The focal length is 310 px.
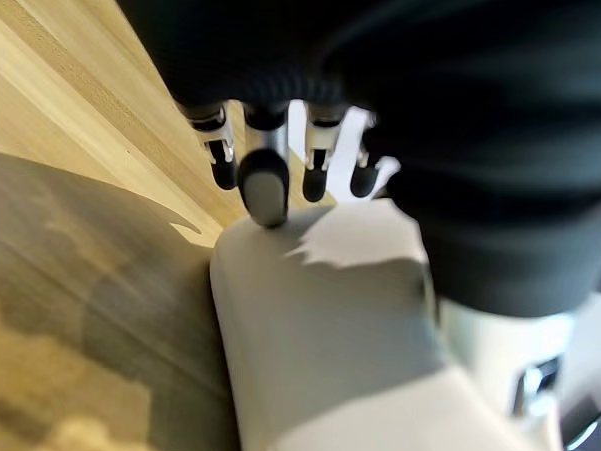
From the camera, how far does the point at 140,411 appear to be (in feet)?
0.23

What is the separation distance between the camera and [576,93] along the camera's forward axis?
39 mm

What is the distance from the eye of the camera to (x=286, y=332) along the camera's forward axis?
0.10 meters

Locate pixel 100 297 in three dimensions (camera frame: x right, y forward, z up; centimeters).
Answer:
(-5.3, 8.5, -1.9)

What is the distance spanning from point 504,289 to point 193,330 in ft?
0.30

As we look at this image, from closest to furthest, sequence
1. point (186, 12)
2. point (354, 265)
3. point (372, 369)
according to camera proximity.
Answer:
point (186, 12)
point (372, 369)
point (354, 265)

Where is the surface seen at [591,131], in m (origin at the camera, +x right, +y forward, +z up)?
(0.039, 0.041, 0.013)

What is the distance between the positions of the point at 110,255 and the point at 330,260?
7.0 centimetres

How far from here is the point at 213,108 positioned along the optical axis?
0.09 meters

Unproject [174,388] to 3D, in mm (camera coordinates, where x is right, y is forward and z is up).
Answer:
(-34, 83, -44)

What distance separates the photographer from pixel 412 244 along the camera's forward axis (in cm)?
10.5

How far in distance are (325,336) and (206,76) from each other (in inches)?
2.89

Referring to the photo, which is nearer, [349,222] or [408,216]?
[408,216]

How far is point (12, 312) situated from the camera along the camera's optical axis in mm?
64

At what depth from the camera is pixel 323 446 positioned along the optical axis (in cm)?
7.4

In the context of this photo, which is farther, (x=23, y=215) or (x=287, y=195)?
(x=287, y=195)

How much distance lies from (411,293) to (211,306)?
78mm

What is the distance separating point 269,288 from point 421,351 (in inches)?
2.08

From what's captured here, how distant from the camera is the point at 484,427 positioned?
0.07 m

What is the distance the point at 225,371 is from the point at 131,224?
0.207 feet

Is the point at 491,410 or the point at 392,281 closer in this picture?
the point at 491,410

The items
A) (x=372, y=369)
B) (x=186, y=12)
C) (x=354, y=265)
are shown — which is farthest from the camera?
(x=354, y=265)

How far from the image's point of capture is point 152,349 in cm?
8.6
